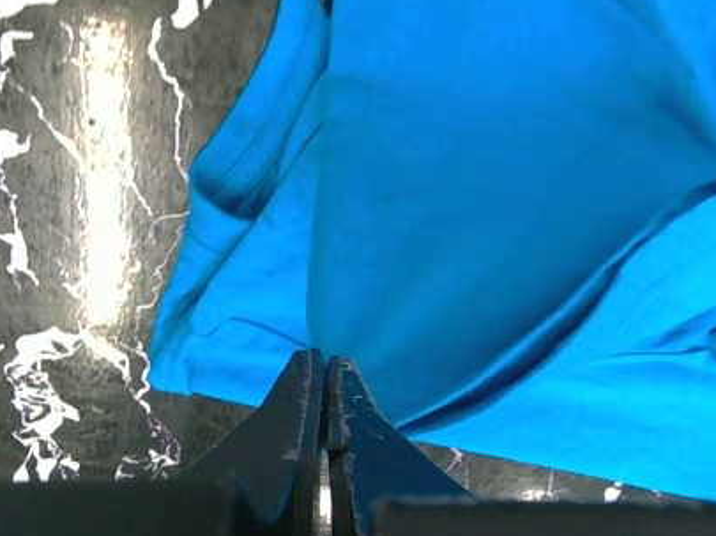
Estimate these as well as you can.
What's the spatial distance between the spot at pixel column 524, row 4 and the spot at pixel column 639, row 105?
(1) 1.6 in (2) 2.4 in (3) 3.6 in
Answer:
(2) 2.4 in
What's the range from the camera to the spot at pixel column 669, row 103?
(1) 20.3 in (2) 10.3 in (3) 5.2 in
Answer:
(2) 10.3 in
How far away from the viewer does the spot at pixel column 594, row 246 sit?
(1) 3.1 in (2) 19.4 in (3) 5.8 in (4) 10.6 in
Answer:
(4) 10.6 in
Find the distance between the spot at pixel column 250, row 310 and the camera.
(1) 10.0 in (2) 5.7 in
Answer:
(1) 10.0 in
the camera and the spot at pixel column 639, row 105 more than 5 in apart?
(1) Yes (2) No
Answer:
(1) Yes
